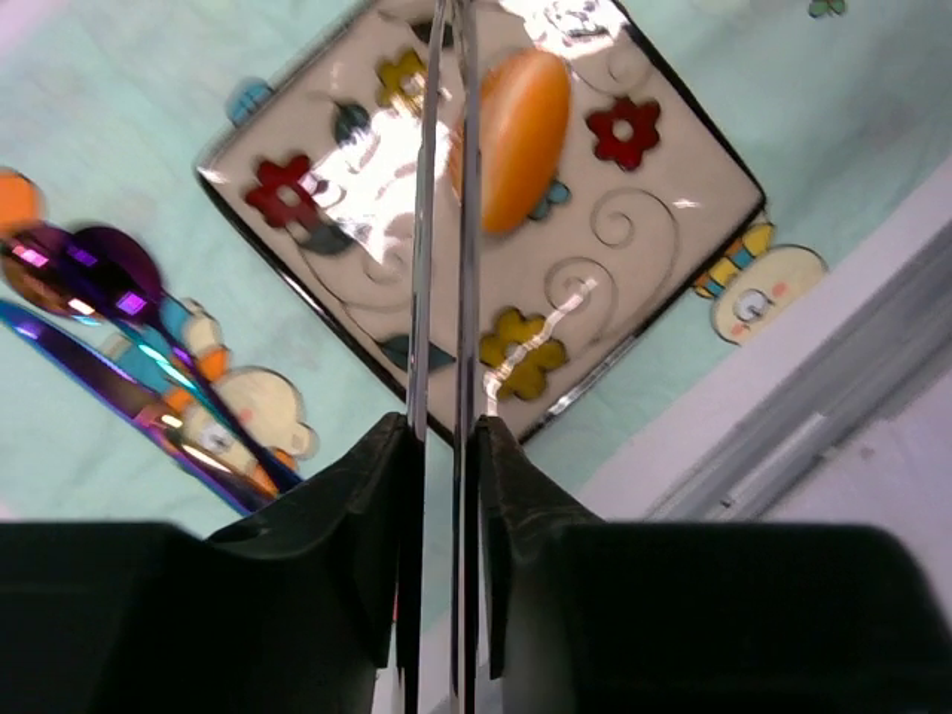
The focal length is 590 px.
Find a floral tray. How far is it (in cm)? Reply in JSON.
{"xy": [313, 174], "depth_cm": 28.8}
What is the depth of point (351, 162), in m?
0.291
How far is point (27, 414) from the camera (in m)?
0.294
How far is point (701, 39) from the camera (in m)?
0.314
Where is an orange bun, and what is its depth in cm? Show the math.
Position in the image: (524, 92)
Edges: (525, 49), (525, 217)
Apparent size = 217 - 49 = 168 px
Real size ≈ 7.5 cm
Depth = focal length * real size / apparent size = 590 * 7.5 / 168 = 26.3 cm
